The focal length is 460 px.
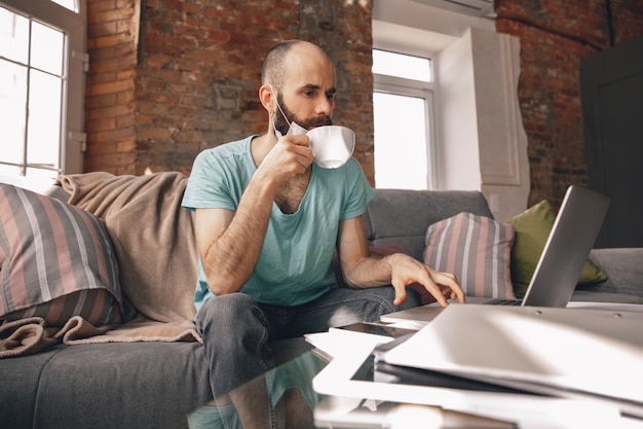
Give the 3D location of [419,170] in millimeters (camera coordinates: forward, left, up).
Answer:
(4168, -881, 397)

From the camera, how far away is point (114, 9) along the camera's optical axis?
3039 millimetres

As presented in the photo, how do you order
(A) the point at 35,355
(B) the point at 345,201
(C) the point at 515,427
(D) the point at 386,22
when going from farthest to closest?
1. (D) the point at 386,22
2. (B) the point at 345,201
3. (A) the point at 35,355
4. (C) the point at 515,427

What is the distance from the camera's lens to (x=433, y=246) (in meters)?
2.01

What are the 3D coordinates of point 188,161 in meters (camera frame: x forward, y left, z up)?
(3.01, 0.86, 0.35)

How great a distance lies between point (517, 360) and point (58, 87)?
330 centimetres

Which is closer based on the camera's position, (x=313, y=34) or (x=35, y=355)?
(x=35, y=355)

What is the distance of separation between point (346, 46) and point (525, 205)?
201 centimetres

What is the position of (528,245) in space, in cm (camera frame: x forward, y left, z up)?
(200, -89, -13)

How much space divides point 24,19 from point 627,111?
4492 mm

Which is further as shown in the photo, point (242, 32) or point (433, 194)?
point (242, 32)

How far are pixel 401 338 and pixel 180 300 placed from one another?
1089mm

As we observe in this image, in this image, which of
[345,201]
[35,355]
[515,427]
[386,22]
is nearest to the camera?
[515,427]

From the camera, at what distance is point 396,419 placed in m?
0.35

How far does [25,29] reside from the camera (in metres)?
2.78

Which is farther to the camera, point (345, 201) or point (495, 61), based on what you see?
point (495, 61)

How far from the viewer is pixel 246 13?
10.6ft

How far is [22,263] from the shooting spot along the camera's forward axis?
3.63 feet

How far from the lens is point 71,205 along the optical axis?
1.36 meters

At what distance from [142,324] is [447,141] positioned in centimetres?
340

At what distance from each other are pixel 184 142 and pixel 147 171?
0.98 ft

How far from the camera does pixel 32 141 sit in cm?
281

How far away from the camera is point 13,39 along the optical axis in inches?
107
